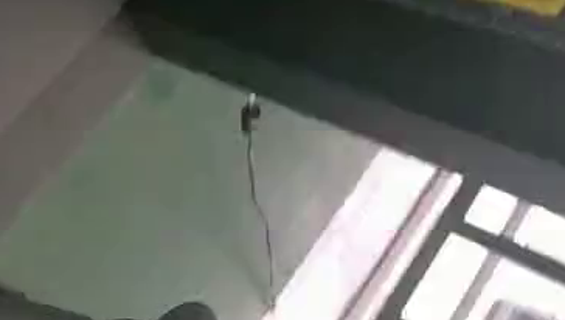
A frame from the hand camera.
The camera is separated from pixel 405,249 by 106.2 inches.
Seen from the camera, pixel 311,20 lies at a depth of 12.3 inches.
The nearer to the camera, of pixel 463,118 and pixel 312,193, is pixel 463,118.
Pixel 222,272 is at a depth of 22.6 inches.
The image puts pixel 159,42 at a depth of 14.3 inches.
